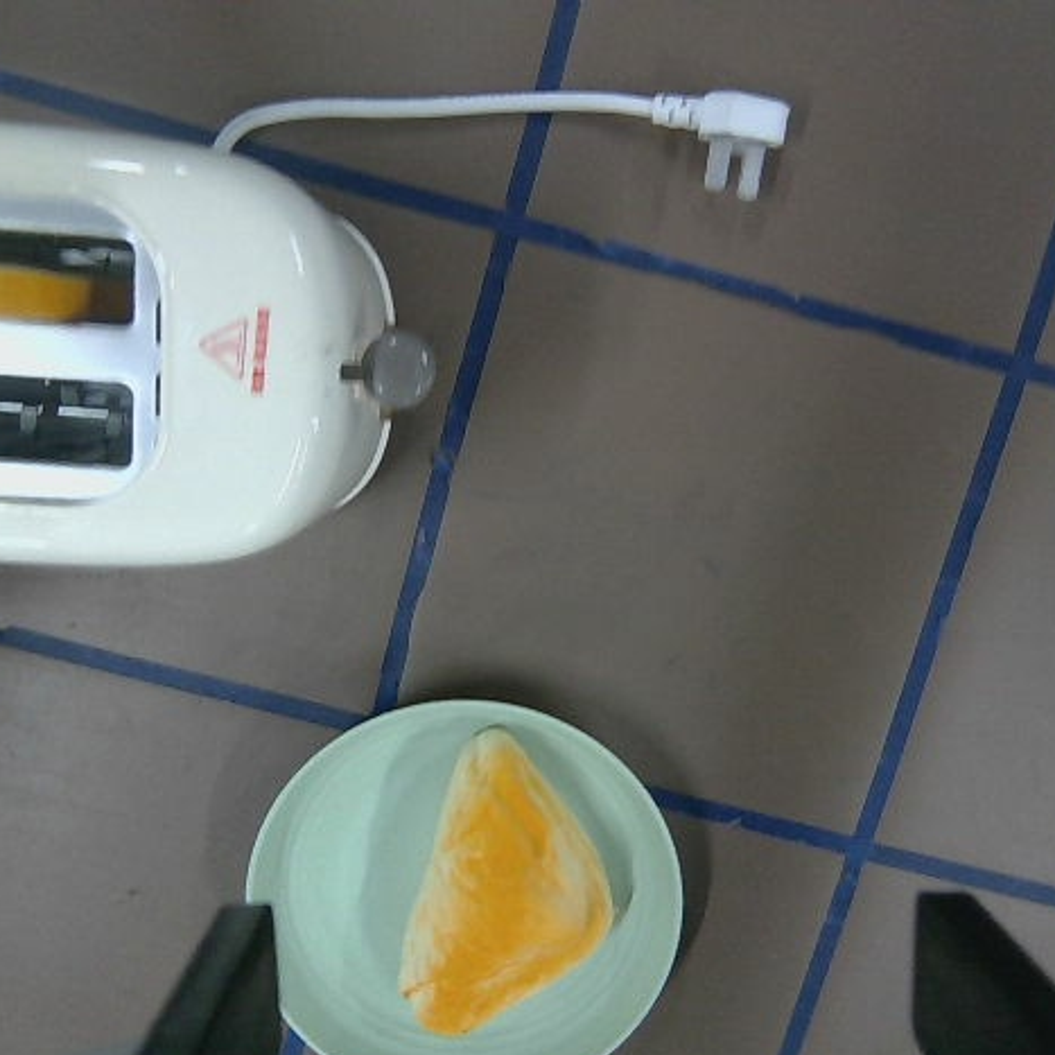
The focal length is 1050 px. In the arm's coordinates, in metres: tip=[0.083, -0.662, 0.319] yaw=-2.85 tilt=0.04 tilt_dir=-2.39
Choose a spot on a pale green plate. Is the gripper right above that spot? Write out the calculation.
Pale green plate: pixel (342, 848)
Spot straight below the gripper: (520, 612)
Error right in the image ≈ -0.084 m
Error up in the image ≈ -0.106 m
Image right, in the arm's axes = (cos(yaw), sin(yaw)) = (cos(-2.85), sin(-2.85)) = (-0.958, -0.287)
Image up, in the arm's axes = (-sin(yaw), cos(yaw)) = (0.287, -0.958)
Move = error right × image right + error up × image up = -0.084 × (-0.958, -0.287) + (-0.106) × (0.287, -0.958) = (0.050, 0.126) m
Goal = tip + move = (0.083, -0.662) + (0.050, 0.126) = (0.133, -0.536) m
Length of the move = √(0.050² + 0.126²) = 0.136 m
Lined up (within 0.02 m)? 0.136 ≥ 0.02, so no
